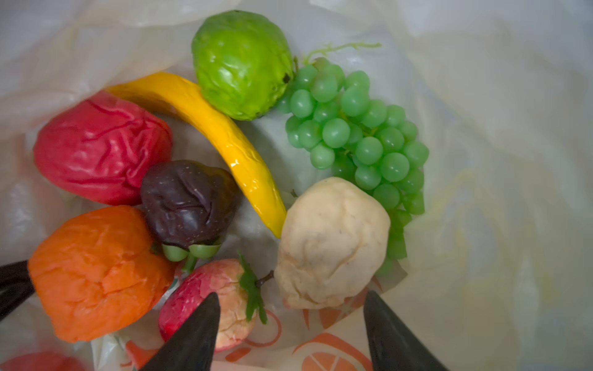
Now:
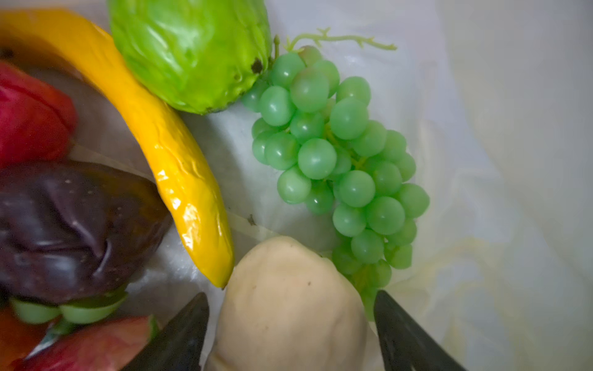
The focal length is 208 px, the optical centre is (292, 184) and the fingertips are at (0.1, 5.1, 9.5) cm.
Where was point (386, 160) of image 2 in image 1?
[389, 127]
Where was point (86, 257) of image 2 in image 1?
[202, 211]
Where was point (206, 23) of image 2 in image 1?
[254, 58]
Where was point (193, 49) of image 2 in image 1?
[248, 75]
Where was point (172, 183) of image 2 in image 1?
[241, 167]
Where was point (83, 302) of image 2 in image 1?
[201, 243]
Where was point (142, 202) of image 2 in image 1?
[224, 180]
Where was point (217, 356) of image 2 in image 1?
[286, 256]
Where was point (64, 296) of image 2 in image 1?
[192, 238]
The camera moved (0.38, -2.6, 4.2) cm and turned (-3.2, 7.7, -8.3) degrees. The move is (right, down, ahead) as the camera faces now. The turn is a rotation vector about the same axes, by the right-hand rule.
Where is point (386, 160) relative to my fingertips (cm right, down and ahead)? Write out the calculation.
Same point in image 1: (389, 127)
Lens distortion: small, but non-square pixels can throw off triangulation
Depth ~ 11.1 cm
Right of the camera = (x - centre x) * depth / focal length = (386 - 292) * 11.1 / 208 = 5.0 cm
Down from the camera = (y - centre y) * depth / focal length = (160 - 184) * 11.1 / 208 = -1.3 cm
Offset = (right, down, depth) - fingertips = (5.0, -1.3, 11.1) - (0.1, 5.1, 9.5) = (4.9, -6.4, 1.6) cm
If I closed now, would that point be between the fingertips? no
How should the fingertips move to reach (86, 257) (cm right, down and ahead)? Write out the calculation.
Same point in image 1: (202, 211)
Lens distortion: small
Without the rotation = (202, 211) rotated by (3.2, -7.7, 8.3) degrees = (165, 185)
Disparity in x = 165 - 86 = 79 px
Pixels from centre = 165 - 292 = -127 px
Depth = (focal length * move right - pixels from centre * move ahead) / disparity = (208 * 0.38 - (-127) * 4.2) / 79 = (79.04 - (-533.4)) / 79 = 612.44 / 79 = 7.8 cm
Right of the camera ~ -7.7 cm
Down from the camera ~ 2.5 cm
Offset = (right, down, depth) - fingertips = (-7.7, 2.5, 7.8) - (0.1, 5.1, 9.5) = (-7.8, -2.6, -1.7) cm
If I closed now, would that point be between the fingertips? no
